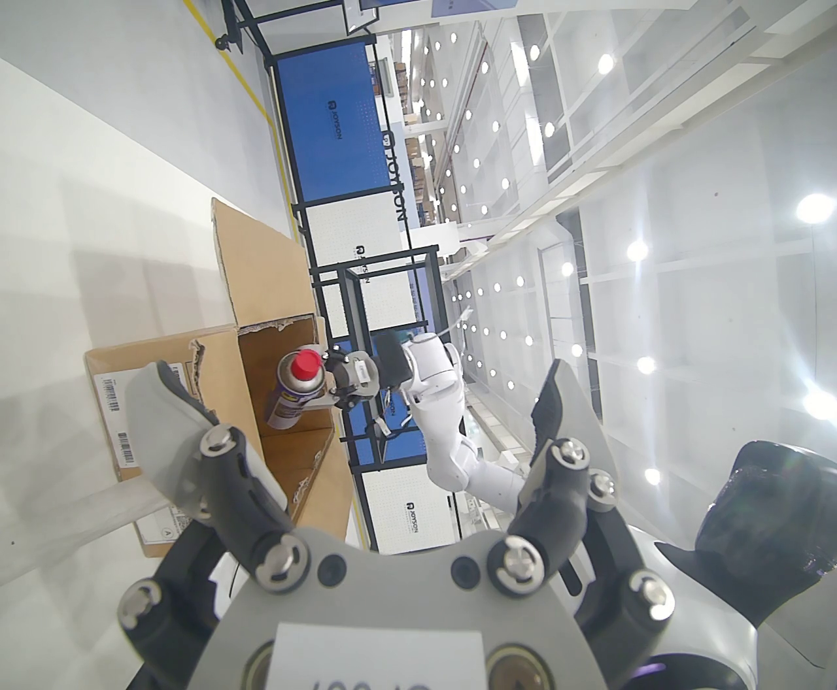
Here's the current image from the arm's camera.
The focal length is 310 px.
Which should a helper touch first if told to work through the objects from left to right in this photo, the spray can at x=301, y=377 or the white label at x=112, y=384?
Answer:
The white label.
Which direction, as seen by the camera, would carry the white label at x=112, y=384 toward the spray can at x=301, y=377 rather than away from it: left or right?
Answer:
Right.
